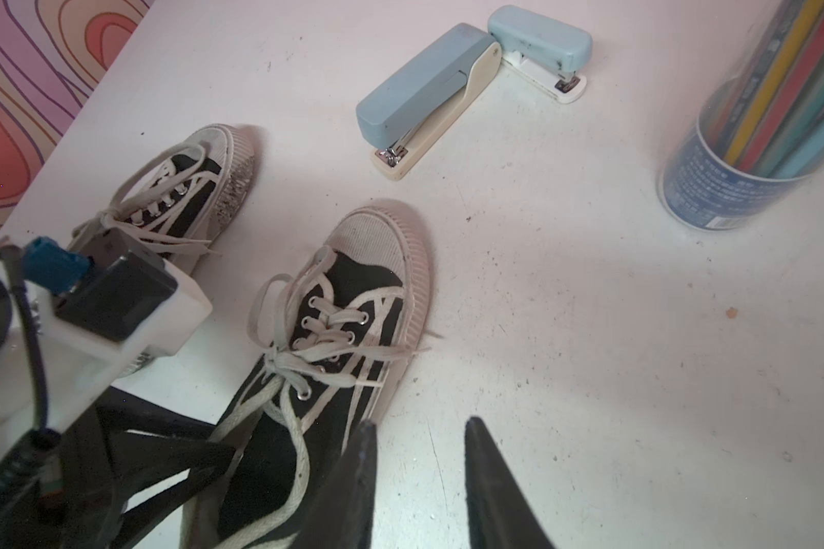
If the photo were rotated 90 degrees clockwise, which would be further left: the white shoelace located at 119,210 or the shoe located at 324,377?
[A] the shoe
[B] the white shoelace
[A]

After a vertical cut through the gripper's center, which piece, left or right, should I keep to get rid of the shoe located at 324,377?
[A] left
[B] right
[B]

Looking from the camera, where would a wedge on the shoe located at 324,377 stop it from drifting sideways into the white shoelace located at 119,210, left or right?
[A] right
[B] left
[B]

